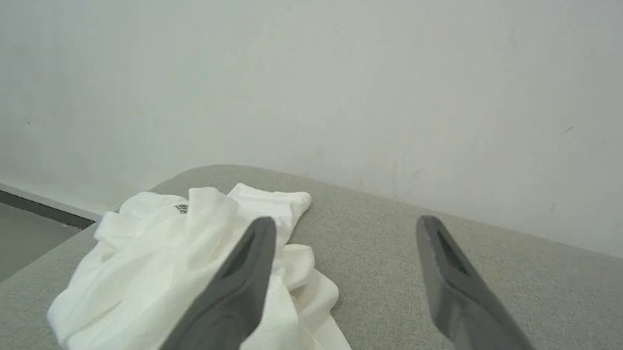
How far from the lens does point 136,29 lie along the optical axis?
0.687 metres

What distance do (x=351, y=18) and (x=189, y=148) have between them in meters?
0.416

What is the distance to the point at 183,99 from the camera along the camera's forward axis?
716 millimetres

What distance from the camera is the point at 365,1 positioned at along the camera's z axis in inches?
20.72

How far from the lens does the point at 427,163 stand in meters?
0.593

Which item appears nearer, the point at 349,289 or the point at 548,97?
the point at 349,289

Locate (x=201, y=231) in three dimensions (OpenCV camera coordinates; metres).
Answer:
(-0.074, 0.039, 0.259)

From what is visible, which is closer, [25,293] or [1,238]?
[25,293]

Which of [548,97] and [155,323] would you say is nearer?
[155,323]

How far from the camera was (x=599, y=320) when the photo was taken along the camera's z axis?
0.960ft

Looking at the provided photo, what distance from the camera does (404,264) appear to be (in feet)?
1.129

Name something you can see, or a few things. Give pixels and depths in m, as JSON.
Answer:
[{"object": "garment", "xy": [169, 287], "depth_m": 0.211}]

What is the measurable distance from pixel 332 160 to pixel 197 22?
326mm

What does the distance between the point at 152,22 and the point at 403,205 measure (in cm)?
54.0

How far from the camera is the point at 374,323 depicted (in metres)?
0.278

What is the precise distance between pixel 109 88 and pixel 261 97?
1.084 feet

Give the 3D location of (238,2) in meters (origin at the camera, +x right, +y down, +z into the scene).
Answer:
(-0.116, -0.276, 0.597)

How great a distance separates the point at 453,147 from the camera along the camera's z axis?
56.6cm
